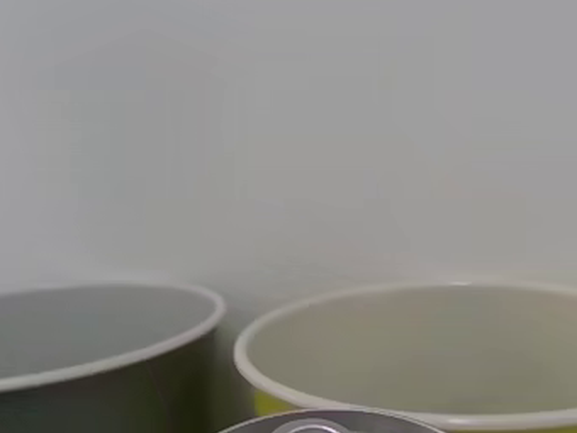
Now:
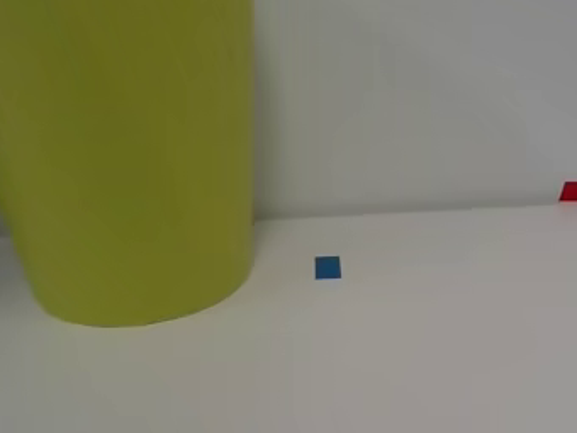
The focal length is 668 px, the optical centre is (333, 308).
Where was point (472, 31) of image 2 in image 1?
out of view
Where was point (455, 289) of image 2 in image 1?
out of view
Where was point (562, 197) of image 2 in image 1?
out of view
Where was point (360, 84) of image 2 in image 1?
out of view
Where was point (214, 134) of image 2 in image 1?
out of view
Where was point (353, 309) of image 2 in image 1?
out of view
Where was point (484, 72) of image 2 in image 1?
out of view
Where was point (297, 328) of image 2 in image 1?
out of view
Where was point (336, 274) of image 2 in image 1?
out of view
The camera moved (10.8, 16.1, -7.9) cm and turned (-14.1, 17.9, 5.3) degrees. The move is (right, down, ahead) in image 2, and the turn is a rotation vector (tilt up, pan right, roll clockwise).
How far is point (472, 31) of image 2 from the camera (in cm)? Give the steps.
Match in image 1: out of view, so can't triangulate
Depth by eye ≈ 52.2 cm
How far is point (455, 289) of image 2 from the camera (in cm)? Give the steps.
Match in image 1: out of view, so can't triangulate
Depth by eye ≈ 46.2 cm
